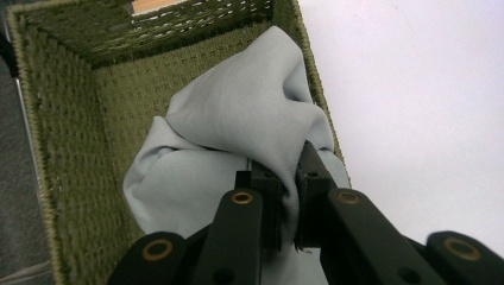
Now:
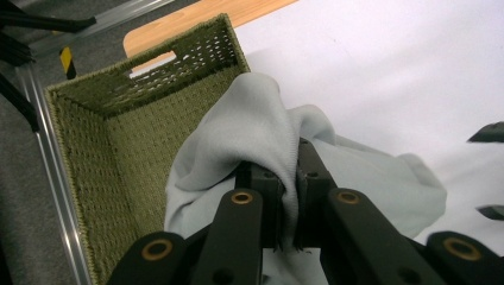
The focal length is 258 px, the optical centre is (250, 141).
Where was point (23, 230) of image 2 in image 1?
out of view
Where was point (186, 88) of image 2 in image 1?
[202, 42]
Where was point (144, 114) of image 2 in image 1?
[145, 69]
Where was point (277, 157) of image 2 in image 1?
moved
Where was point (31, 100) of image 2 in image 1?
[11, 40]
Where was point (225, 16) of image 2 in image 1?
out of view
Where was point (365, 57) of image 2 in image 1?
[431, 34]
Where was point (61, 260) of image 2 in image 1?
[35, 220]
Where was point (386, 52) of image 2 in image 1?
[459, 32]
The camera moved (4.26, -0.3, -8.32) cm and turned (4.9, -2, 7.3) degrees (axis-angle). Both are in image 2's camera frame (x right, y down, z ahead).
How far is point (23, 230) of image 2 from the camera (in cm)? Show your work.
Match in image 1: out of view, so can't triangulate
Estimated depth ≈ 110.8 cm
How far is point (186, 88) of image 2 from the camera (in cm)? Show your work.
Match in image 1: (202, 42)
Lens distortion: small
With the camera's turn undone = (202, 42) rotated by (-4.9, 2, -7.3) degrees = (202, 73)
Parallax in x = 202 - 186 = 16 px
Pixels from centre = 202 - 250 = -48 px
Depth = (focal length * move right - pixels from centre * move ahead) / parallax = (258 * 4.26 - (-48) * (-8.32)) / 16 = (1099.08 - 399.36) / 16 = 699.72 / 16 = 43.7 cm
